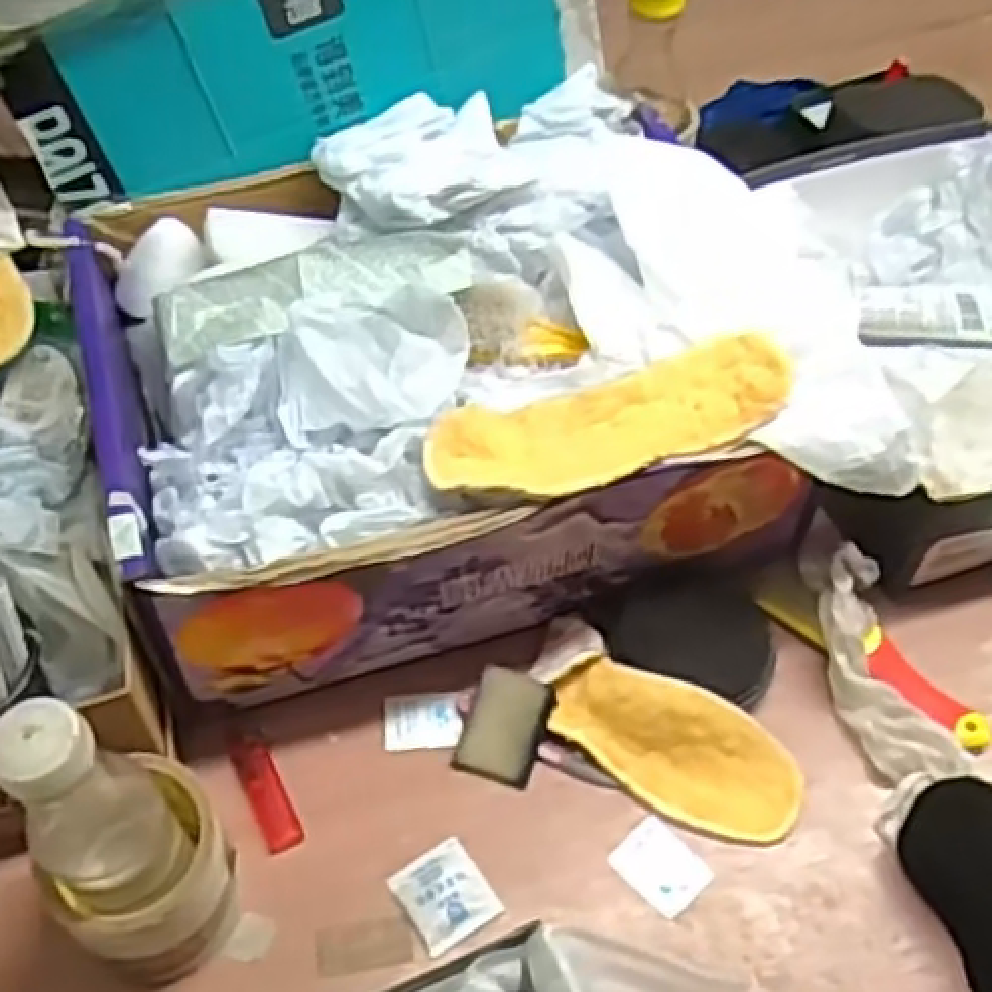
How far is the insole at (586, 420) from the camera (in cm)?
63.9
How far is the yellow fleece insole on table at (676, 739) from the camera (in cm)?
67.2
